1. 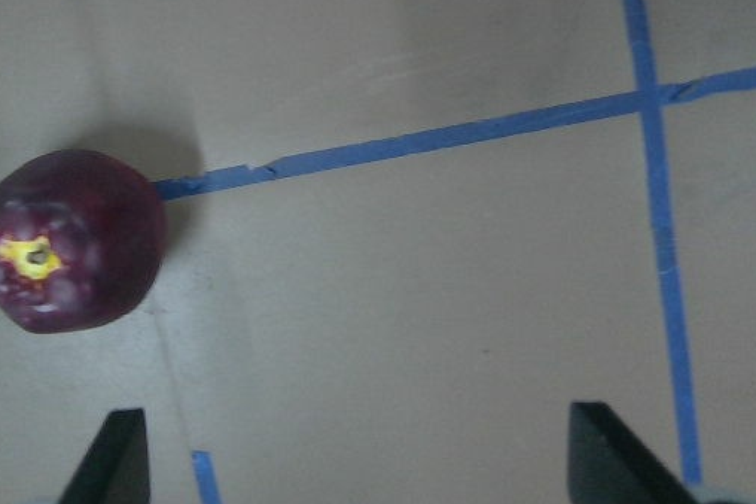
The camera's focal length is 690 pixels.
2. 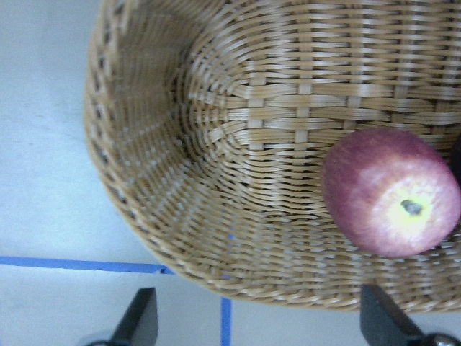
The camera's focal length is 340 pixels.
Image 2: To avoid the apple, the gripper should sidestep left.
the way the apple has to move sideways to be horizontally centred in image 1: right.
